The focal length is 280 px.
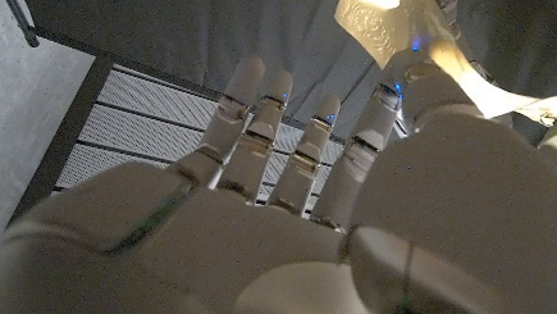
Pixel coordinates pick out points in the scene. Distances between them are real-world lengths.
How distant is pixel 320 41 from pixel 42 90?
1.076 metres

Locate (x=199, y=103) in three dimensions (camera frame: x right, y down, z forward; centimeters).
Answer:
(-38.2, -24.8, 143.1)

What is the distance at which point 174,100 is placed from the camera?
1.421m

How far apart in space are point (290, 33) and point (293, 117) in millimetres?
244

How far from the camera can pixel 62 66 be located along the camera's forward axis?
116.7 cm

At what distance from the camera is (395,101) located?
140 millimetres

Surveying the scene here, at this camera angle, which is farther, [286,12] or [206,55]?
[206,55]

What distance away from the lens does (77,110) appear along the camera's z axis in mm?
1357

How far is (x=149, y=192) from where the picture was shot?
64mm

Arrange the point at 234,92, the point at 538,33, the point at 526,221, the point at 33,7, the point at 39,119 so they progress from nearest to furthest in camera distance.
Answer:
the point at 526,221, the point at 234,92, the point at 538,33, the point at 33,7, the point at 39,119

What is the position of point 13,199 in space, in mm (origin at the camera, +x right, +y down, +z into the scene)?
(-963, 138, 1157)

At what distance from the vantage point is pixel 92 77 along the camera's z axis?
1395 millimetres

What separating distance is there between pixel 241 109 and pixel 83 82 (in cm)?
154.4

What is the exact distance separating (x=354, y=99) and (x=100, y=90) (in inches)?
48.73

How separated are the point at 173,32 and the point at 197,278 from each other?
2.205ft

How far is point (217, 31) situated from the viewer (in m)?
0.604

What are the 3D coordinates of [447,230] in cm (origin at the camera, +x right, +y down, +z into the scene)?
(2.8, 1.1, 4.6)

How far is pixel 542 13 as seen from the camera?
1.510 feet

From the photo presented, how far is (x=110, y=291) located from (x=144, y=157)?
56.45 inches

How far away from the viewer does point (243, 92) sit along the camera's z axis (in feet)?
0.476

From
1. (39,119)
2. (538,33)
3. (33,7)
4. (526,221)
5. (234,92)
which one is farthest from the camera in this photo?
(39,119)

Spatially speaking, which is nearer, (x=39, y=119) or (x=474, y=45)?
(x=474, y=45)

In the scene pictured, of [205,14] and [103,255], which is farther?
[205,14]
